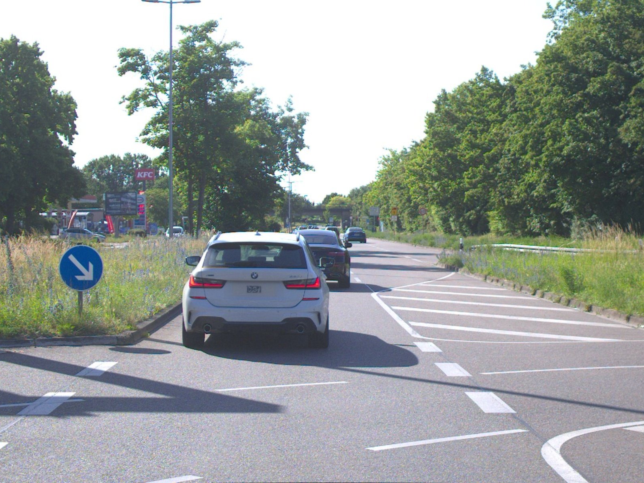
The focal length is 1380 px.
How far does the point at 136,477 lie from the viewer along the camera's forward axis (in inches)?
325

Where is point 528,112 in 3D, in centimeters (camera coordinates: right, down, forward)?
(1126, -699, 7512)

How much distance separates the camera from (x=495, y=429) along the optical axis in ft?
34.1

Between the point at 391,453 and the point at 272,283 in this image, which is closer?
the point at 391,453

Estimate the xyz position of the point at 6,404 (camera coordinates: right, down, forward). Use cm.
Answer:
(-264, 135, 1153)

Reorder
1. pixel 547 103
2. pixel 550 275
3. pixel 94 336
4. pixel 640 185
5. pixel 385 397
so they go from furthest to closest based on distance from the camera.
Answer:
pixel 547 103, pixel 640 185, pixel 550 275, pixel 94 336, pixel 385 397

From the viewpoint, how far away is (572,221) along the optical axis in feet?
255

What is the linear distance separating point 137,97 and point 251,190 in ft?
46.8

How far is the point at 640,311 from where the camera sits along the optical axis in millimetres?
23197

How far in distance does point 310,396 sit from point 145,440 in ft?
9.65

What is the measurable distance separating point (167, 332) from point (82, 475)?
36.7 feet

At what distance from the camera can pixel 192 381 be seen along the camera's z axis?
13428 mm

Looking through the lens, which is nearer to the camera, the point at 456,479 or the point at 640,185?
the point at 456,479

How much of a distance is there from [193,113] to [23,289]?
45.4 m

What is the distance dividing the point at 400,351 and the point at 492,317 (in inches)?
265

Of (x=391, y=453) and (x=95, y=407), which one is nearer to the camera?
(x=391, y=453)

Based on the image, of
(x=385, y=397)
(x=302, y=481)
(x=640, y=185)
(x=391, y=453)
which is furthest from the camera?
(x=640, y=185)

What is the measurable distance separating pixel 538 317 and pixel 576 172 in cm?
4890

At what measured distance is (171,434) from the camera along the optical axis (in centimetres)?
1010

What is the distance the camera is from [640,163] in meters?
67.0

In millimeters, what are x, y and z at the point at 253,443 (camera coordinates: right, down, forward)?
(-475, 1401, 9617)

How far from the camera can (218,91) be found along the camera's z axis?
2410 inches

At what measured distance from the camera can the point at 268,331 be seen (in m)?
15.9
